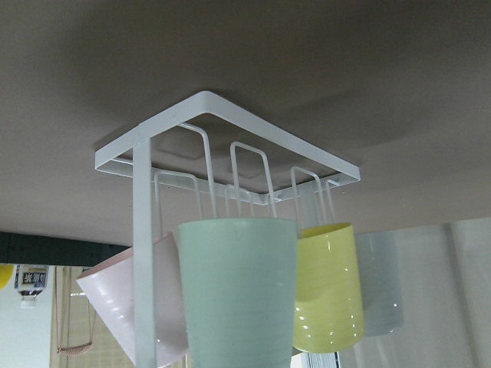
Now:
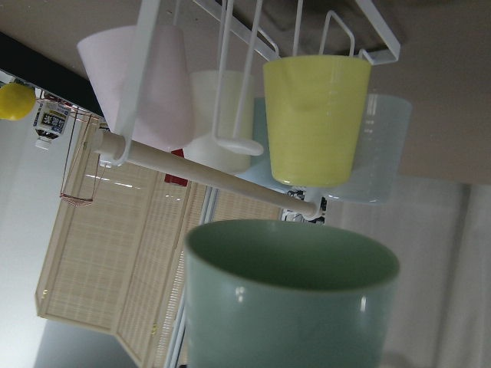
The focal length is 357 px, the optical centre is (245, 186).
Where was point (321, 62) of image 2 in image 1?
[308, 245]
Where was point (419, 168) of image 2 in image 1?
[399, 223]
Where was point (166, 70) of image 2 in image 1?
[167, 284]
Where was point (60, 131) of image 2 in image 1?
[43, 285]
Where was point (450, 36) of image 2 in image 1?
[399, 154]
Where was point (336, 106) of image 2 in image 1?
[333, 278]
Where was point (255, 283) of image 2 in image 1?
out of view
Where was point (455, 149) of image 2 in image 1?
[427, 207]
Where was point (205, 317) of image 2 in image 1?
out of view
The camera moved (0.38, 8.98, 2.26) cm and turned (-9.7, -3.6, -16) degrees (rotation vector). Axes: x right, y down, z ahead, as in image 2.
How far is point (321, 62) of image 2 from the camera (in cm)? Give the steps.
Match in image 1: (308, 245)
Lens distortion: small
Corrected for the turn = (308, 245) rotated by (9.7, 3.6, 16) degrees = (320, 203)
Disparity in y = 203 - 62 = 141 px
Pixels from centre = 203 - 186 = 17 px
Depth = (focal length * move down - pixels from centre * move ahead) / disparity = (357 * 8.98 - 17 * 2.26) / 141 = (3205.86 - 38.42) / 141 = 3167.44 / 141 = 22.5 cm
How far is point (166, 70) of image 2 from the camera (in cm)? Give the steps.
Match in image 1: (167, 284)
Lens distortion: small
Corrected for the turn = (167, 284) rotated by (9.7, 3.6, 16) degrees = (177, 200)
Disparity in y = 200 - 70 = 130 px
Pixels from centre = 200 - 186 = 14 px
Depth = (focal length * move down - pixels from centre * move ahead) / disparity = (357 * 8.98 - 14 * 2.26) / 130 = (3205.86 - 31.64) / 130 = 3174.22 / 130 = 24.4 cm
